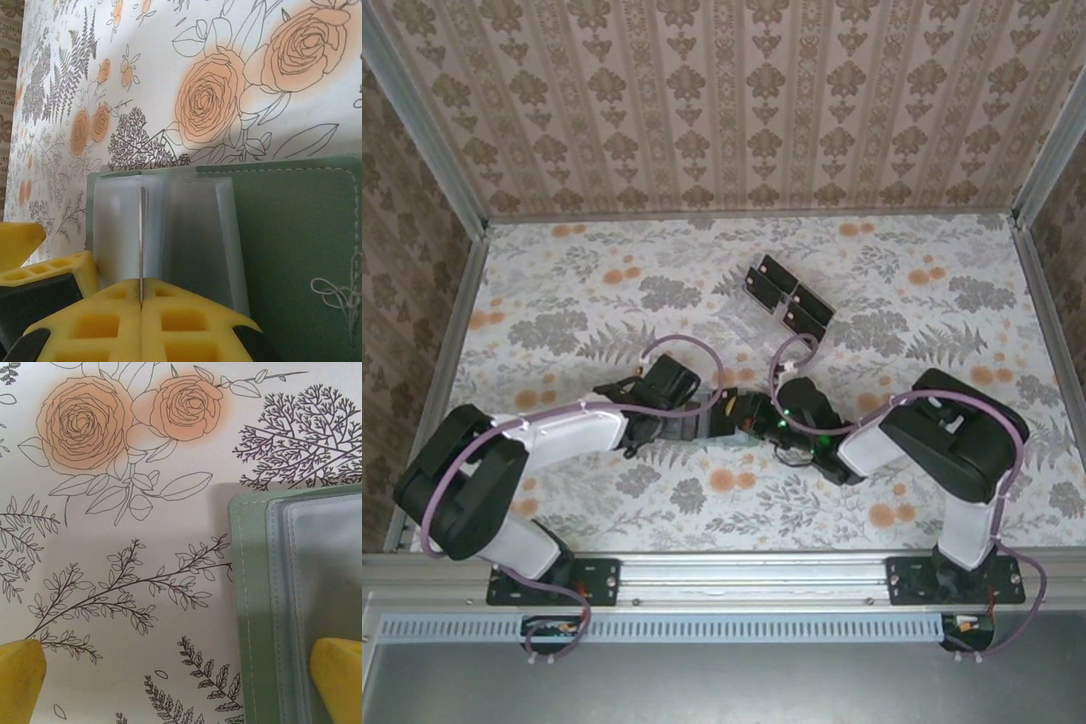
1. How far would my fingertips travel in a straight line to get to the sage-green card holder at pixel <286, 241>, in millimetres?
47 mm.
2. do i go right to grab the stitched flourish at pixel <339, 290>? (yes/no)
Yes.
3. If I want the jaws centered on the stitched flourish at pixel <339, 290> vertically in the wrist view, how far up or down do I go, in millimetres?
Up: 14 mm.
